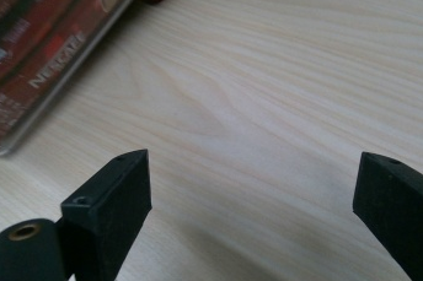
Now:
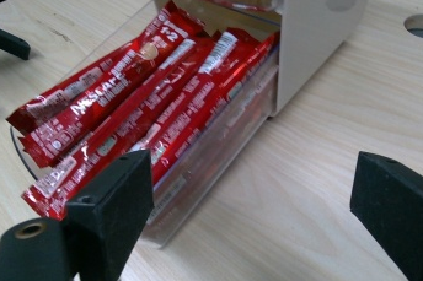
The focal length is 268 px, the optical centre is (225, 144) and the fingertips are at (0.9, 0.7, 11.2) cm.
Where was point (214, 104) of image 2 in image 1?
out of view
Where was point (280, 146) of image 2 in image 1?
[167, 31]
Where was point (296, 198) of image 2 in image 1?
[182, 82]
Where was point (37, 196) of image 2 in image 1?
out of view
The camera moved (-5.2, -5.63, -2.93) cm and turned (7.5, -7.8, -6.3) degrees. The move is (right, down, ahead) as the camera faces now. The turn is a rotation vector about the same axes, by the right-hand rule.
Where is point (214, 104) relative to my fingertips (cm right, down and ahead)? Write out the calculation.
Same point in image 1: out of view, so can't triangulate
Depth: about 15.3 cm
Right of the camera = (x - centre x) * depth / focal length = (214 - 225) * 15.3 / 268 = -0.6 cm
Down from the camera = (y - centre y) * depth / focal length = (104 - 144) * 15.3 / 268 = -2.3 cm
Offset = (right, down, depth) - fingertips = (-0.6, -2.3, 15.3) - (0.9, 0.7, 11.2) = (-1.5, -3.0, 4.1) cm
Between the fingers? no
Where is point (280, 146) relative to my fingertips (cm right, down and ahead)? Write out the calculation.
Same point in image 1: (167, 31)
Lens distortion: small
Without the rotation = (167, 31) rotated by (-7.5, 7.8, 6.3) degrees = (216, 69)
Disparity in y = 69 - 146 = -77 px
Pixels from centre = 69 - 144 = -75 px
Depth = (focal length * move down - pixels from centre * move ahead) / disparity = (268 * (-5.63) - (-75) * (-2.93)) / (-77) = (-1508.84 - 219.75) / (-77) = -1728.59 / (-77) = 22.4 cm
Right of the camera = (x - centre x) * depth / focal length = (280 - 225) * 22.4 / 268 = 4.6 cm
Down from the camera = (y - centre y) * depth / focal length = (146 - 144) * 22.4 / 268 = 0.2 cm
Offset = (right, down, depth) - fingertips = (4.6, 0.2, 22.4) - (0.9, 0.7, 11.2) = (3.7, -0.5, 11.2) cm
Between the fingers? no
